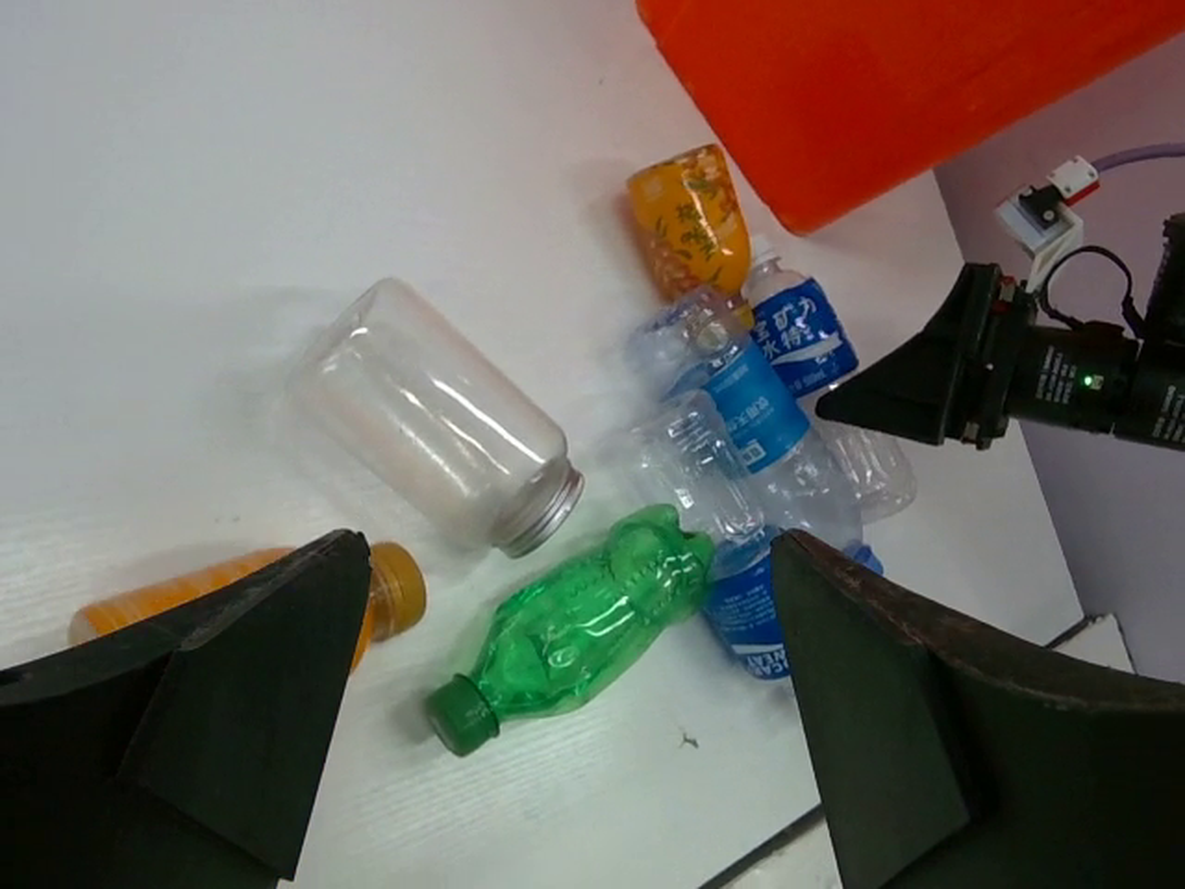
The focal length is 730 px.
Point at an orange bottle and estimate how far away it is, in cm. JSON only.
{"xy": [397, 602], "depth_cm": 29.2}
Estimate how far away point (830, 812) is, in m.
0.111
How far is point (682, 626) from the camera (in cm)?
42.4
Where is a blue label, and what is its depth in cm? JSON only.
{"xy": [737, 610], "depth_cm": 39.4}
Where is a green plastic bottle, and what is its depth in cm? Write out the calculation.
Pixel: (578, 625)
Edges: (441, 739), (688, 533)
Size in pixels = sqrt((688 - 441)**2 + (739 - 533)**2) = 322 px
Physical size ~ 15.7 cm
Distance from the camera = focal length * physical size / size in pixels = 730 * 15.7 / 322 = 35.6 cm
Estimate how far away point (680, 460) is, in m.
0.441
